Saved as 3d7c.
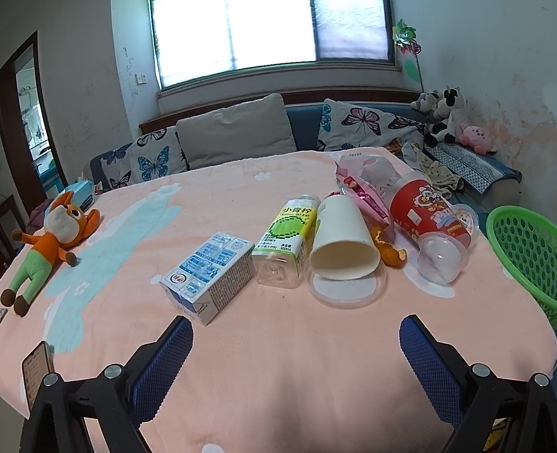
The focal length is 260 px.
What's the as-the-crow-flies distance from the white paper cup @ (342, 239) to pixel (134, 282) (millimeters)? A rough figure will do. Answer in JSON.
{"value_mm": 300}
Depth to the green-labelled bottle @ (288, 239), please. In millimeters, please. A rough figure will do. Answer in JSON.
{"value_mm": 293}
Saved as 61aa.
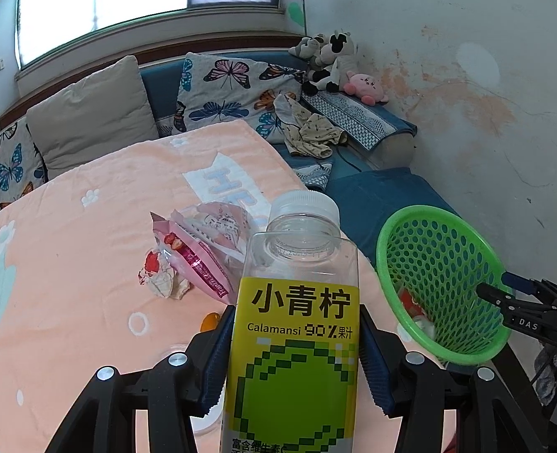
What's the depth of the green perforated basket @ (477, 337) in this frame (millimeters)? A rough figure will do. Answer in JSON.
{"value_mm": 295}
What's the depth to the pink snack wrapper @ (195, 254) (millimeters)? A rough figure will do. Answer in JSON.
{"value_mm": 227}
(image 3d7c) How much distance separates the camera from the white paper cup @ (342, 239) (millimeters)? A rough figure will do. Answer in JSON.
{"value_mm": 241}
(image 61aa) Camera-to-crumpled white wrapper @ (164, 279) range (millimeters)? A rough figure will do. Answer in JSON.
{"value_mm": 235}
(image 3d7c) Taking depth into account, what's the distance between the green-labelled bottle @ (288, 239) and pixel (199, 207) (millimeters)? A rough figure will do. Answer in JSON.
{"value_mm": 275}
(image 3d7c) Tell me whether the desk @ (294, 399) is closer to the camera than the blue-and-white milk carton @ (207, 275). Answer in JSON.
{"value": true}
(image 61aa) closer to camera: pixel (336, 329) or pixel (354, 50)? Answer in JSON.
{"value": "pixel (336, 329)"}
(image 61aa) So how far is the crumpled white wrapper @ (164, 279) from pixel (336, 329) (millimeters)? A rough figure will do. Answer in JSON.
{"value_mm": 201}
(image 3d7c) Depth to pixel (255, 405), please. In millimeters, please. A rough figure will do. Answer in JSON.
{"value_mm": 175}
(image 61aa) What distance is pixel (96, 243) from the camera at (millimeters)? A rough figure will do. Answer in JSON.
{"value_mm": 300}
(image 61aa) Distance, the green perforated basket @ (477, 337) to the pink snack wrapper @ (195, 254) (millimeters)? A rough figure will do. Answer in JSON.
{"value_mm": 437}
